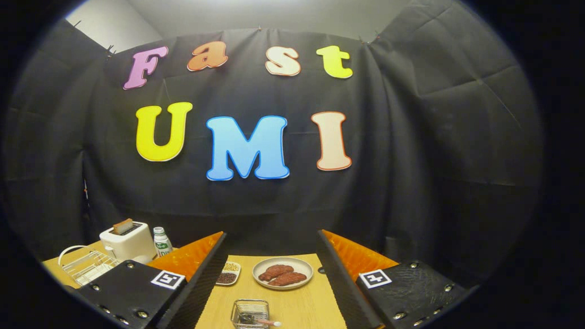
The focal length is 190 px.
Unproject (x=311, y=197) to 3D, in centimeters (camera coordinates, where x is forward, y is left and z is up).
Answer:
(80.9, -8.7, -16.9)

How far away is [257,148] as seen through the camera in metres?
0.775

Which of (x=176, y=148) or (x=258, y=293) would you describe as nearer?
(x=258, y=293)

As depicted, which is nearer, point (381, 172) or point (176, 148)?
point (176, 148)

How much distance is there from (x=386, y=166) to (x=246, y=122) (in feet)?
2.293

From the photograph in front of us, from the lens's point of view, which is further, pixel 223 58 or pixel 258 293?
pixel 223 58

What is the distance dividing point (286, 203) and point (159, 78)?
969 mm

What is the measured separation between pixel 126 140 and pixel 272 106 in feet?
2.514

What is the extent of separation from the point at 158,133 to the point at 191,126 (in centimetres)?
17.6

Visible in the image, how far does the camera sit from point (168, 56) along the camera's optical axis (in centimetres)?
69.0

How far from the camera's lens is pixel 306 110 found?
82.4 cm

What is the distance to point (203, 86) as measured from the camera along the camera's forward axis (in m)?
0.734

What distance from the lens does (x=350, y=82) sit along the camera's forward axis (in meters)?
0.872

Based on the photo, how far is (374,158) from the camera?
0.846 metres

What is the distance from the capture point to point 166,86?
2.273 ft

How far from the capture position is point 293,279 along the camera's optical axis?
1.584 ft

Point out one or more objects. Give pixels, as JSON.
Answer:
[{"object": "wooden table", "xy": [304, 318]}, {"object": "small wire basket", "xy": [251, 317]}]

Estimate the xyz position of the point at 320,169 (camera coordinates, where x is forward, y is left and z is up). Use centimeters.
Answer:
(82.0, -12.4, -2.3)
